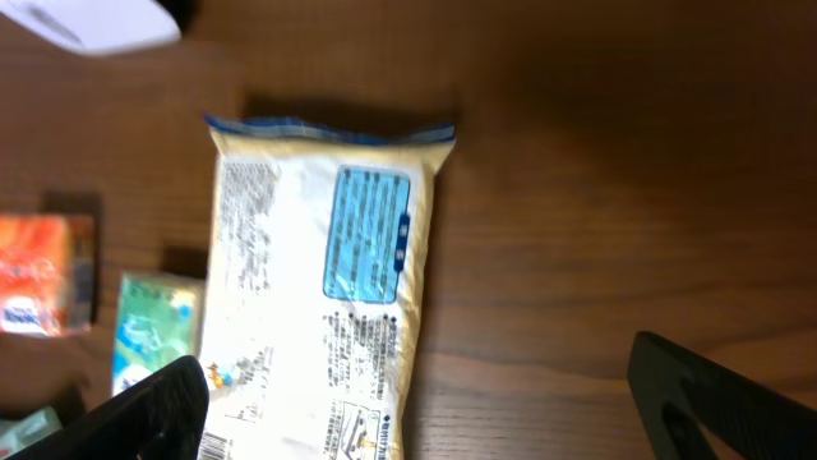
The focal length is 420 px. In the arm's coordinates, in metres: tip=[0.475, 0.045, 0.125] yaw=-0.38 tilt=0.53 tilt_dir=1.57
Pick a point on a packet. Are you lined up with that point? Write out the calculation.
Packet: pixel (322, 202)
Going straight down, the gripper lands at: (457, 309)
Error right in the picture ≈ -0.059 m
Error up in the picture ≈ 0.053 m
Picture right, in the arm's axes = (cos(yaw), sin(yaw)) = (cos(-0.38), sin(-0.38)) = (0.929, -0.371)
Picture up, in the arm's axes = (-sin(yaw), cos(yaw)) = (0.371, 0.929)
Move = error right × picture right + error up × picture up = -0.059 × (0.929, -0.371) + 0.053 × (0.371, 0.929) = (-0.035, 0.071) m
Goal = tip + move = (0.475, 0.045) + (-0.035, 0.071) = (0.440, 0.116) m
Distance to move = √((-0.035)² + 0.071²) = 0.079 m
Lined up (within 0.02 m)? 0.079 ≥ 0.02, so no
